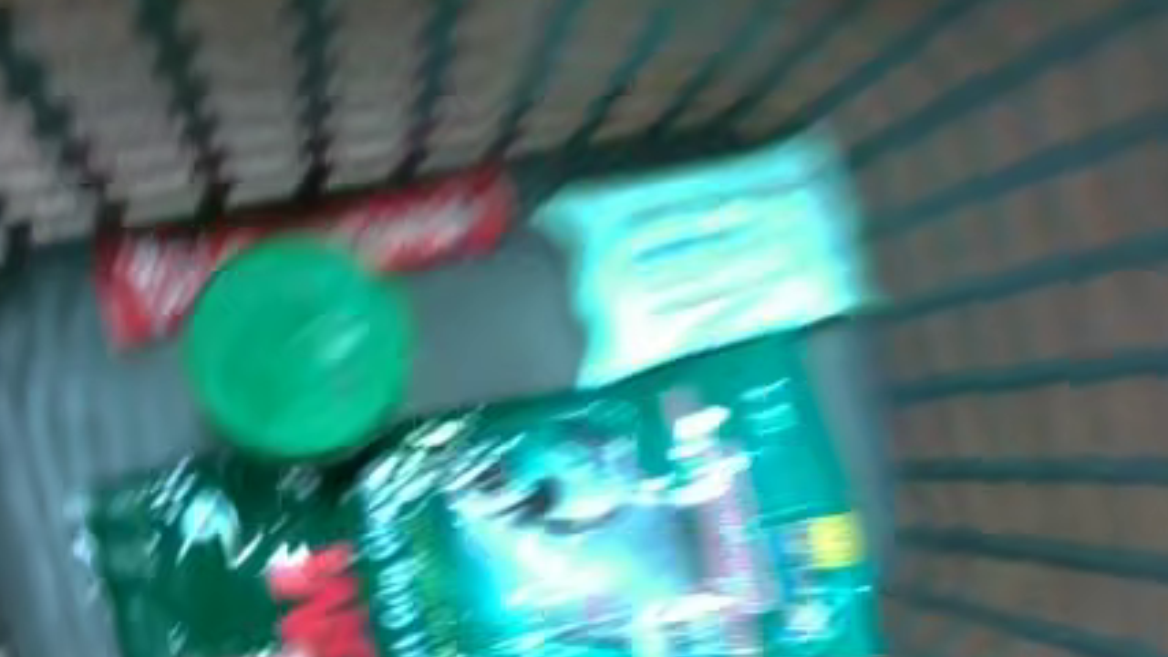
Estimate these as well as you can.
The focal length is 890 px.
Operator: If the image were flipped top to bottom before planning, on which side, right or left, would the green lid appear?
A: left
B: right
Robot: A
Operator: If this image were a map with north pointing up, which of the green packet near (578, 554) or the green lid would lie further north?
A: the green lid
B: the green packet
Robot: A
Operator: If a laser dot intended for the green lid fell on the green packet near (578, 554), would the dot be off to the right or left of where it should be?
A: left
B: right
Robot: B
